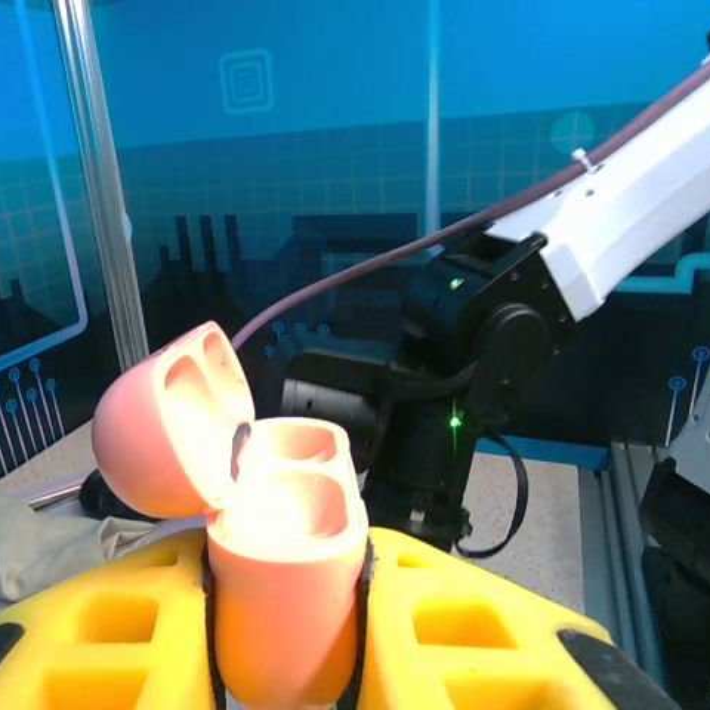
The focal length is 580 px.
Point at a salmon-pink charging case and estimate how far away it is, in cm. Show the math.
Pixel: (287, 518)
Edge pixels: (162, 349), (351, 669)
Span in pixels = √((351 - 162)² + (669 - 349)²) = 372 px
Actual span ≈ 4.8 cm
Distance from the camera = focal length × actual span / span in pixels = 580 × 4.8 / 372 = 7.5 cm
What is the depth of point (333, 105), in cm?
72.6
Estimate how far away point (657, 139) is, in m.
0.288
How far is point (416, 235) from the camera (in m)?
0.741
